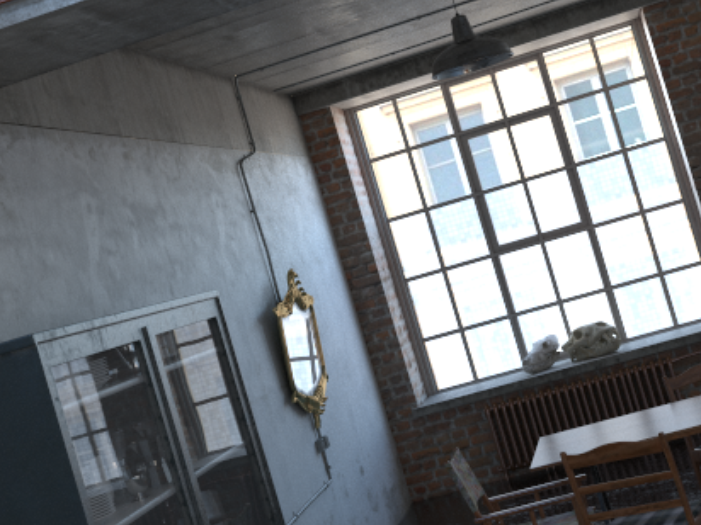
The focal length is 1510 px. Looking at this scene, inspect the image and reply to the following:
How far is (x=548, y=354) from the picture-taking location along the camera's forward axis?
13.8 meters

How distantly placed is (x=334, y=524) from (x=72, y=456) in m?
5.90

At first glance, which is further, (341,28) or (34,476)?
(341,28)

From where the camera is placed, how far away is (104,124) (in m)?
8.32

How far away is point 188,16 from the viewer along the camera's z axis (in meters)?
6.34

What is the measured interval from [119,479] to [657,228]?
31.0 ft

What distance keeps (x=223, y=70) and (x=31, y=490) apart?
653cm

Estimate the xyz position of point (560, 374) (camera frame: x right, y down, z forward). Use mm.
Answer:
(1867, 998, 13476)

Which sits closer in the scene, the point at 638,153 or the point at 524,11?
the point at 524,11

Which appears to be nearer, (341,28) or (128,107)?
(128,107)

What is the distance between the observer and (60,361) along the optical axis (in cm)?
522

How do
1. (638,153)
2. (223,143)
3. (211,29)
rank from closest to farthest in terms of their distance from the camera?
(211,29)
(223,143)
(638,153)

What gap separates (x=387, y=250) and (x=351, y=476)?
326cm

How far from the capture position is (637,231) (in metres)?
14.2

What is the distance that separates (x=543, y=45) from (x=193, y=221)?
553cm

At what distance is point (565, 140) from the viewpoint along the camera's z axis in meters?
14.2

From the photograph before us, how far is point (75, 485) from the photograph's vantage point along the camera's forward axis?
198 inches

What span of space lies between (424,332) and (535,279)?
1174 millimetres

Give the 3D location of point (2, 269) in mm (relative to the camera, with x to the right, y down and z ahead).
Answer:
(-1490, 29, 6432)

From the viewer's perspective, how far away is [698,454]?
9.51 metres

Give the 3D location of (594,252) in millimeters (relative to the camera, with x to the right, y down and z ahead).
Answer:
(2291, -97, 14222)

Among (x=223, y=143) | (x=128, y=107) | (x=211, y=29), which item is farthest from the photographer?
(x=223, y=143)

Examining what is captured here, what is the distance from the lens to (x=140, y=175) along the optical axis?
28.5 ft
